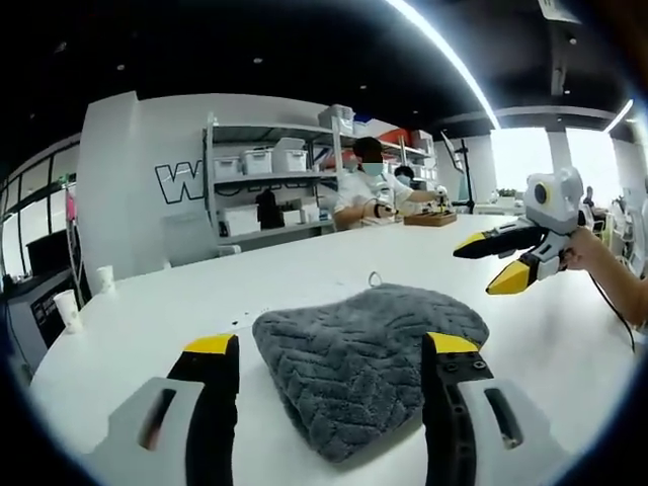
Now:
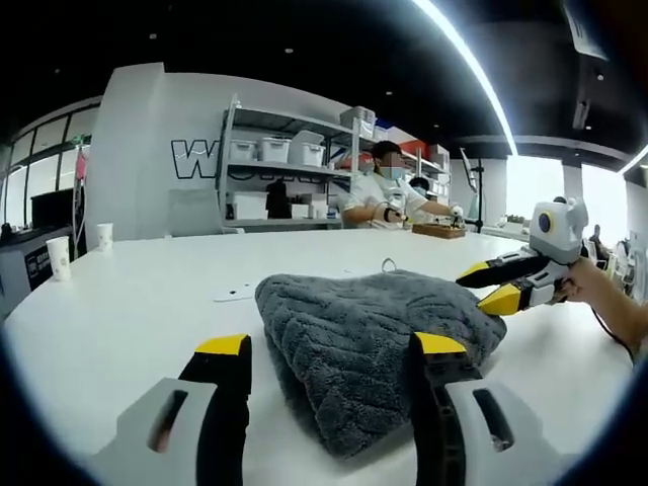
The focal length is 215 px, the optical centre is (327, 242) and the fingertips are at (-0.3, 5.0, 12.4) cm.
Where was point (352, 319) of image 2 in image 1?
[334, 350]
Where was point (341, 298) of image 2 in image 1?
[326, 327]
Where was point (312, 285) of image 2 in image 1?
[300, 318]
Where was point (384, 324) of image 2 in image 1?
[362, 351]
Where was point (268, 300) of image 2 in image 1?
[263, 338]
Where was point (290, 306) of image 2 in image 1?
[281, 343]
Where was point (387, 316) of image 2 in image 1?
[365, 342]
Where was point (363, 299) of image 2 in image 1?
[347, 325]
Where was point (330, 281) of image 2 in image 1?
[317, 310]
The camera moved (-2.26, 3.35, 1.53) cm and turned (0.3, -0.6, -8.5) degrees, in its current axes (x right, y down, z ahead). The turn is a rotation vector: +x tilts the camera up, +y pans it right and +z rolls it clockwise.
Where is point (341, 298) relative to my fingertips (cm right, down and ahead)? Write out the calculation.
Match in image 1: (326, 327)
Lens distortion: too large to triangulate
Depth ~ 16.6 cm
Right of the camera = (x - centre x) * depth / focal length = (341 - 327) * 16.6 / 215 = 1.1 cm
Down from the camera = (y - centre y) * depth / focal length = (298 - 242) * 16.6 / 215 = 4.3 cm
From the fingertips = (right, down, depth) - fingertips = (1.1, 4.3, 16.6) - (-0.3, 5.0, 12.4) = (1.4, -0.7, 4.2) cm
Is that point where the fingertips would close? no
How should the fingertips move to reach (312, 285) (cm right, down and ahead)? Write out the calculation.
Match in image 1: (300, 318)
Lens distortion: too large to triangulate
Depth ~ 18.2 cm
Right of the camera = (x - centre x) * depth / focal length = (312 - 327) * 18.2 / 215 = -1.3 cm
Down from the camera = (y - centre y) * depth / focal length = (285 - 242) * 18.2 / 215 = 3.6 cm
From the fingertips = (right, down, depth) - fingertips = (-1.3, 3.6, 18.2) - (-0.3, 5.0, 12.4) = (-1.0, -1.4, 5.8) cm
Is that point where the fingertips would close? no
